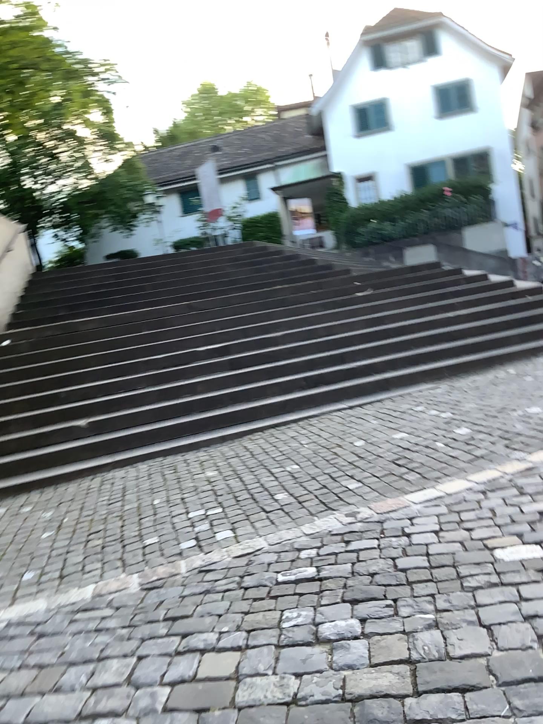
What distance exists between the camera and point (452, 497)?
133 inches

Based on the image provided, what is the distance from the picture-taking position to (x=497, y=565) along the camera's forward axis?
8.30ft

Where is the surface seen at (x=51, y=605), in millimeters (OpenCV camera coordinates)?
(-1106, 1267, 3043)

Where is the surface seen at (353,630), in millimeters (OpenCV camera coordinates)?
(314, 1041, 2270)

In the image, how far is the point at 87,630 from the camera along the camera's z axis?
8.90ft

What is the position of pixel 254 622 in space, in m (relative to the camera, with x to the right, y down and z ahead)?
(-0.06, 1.10, 2.48)

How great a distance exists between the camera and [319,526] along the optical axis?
3357mm

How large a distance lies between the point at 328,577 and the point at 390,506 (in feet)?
2.73

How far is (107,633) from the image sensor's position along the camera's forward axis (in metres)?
2.65

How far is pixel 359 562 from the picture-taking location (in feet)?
9.26

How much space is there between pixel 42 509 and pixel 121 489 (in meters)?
0.60

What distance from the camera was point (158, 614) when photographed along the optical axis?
2725 millimetres

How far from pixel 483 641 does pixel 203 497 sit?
8.01 feet

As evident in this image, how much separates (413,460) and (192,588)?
1.88m

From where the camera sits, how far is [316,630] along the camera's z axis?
91.5 inches

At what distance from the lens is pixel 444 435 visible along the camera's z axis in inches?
179
